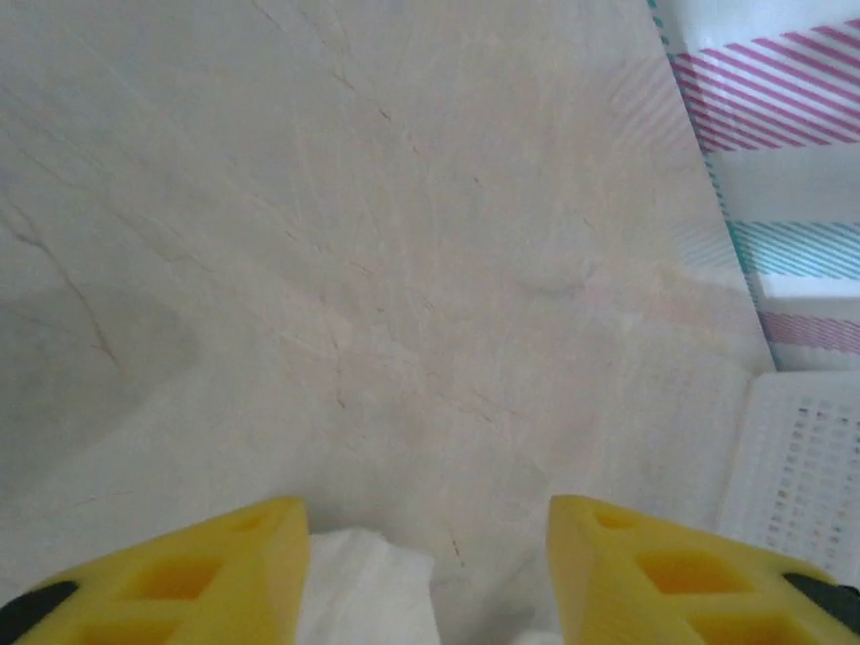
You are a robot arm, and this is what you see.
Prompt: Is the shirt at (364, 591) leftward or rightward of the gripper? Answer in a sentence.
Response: Aligning the TCP with the shirt at (364, 591) requires a shift to the left.

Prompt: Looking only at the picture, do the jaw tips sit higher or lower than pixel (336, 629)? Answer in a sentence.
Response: The jaw tips are higher in the picture.

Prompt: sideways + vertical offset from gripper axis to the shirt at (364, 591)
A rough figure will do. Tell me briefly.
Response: The gripper should go 1 inch left and 3 inches down.

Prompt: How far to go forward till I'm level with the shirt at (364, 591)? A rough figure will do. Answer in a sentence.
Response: The along-axis distance from the fingertips to the shirt at (364, 591) works out to 2 inches.

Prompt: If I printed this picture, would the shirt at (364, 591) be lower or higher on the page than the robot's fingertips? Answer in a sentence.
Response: In the picture, the shirt at (364, 591) appears lower than the robot's fingertips.

